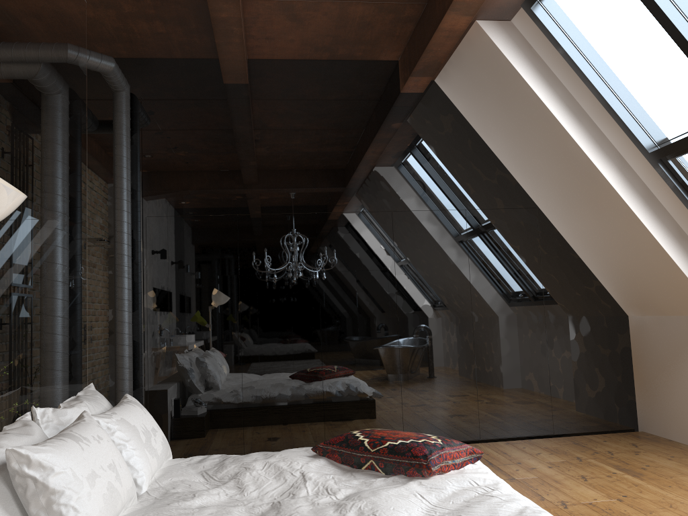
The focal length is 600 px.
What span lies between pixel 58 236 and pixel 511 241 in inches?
143

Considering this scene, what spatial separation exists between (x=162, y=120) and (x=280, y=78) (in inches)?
41.8

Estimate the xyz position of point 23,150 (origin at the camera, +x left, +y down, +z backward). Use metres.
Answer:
(1.60, -0.54, -2.98)

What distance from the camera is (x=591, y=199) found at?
459 cm

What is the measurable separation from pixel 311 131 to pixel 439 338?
2.10 metres

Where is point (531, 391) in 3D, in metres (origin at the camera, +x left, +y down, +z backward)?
(-1.63, 1.16, -5.17)

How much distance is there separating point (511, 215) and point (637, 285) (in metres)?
1.17

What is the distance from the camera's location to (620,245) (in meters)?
4.69

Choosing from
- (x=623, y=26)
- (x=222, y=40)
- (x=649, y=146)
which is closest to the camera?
(x=623, y=26)

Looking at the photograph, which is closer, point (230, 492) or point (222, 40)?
point (230, 492)

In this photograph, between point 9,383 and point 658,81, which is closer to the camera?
point 9,383

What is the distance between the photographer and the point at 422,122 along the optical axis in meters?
5.29

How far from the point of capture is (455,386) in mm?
5089

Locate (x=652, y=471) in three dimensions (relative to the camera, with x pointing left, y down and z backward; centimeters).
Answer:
(-204, 141, -394)

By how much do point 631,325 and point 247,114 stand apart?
3.85 metres

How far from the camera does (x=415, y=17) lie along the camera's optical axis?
455 centimetres

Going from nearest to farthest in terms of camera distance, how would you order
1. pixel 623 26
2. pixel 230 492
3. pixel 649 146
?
pixel 230 492 → pixel 623 26 → pixel 649 146

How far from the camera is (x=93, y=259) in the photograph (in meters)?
4.83

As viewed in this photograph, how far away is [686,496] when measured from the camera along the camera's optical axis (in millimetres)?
3412

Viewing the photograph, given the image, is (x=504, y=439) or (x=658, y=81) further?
(x=504, y=439)

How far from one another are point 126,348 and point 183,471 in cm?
198

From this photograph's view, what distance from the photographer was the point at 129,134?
188 inches

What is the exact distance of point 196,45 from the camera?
486cm
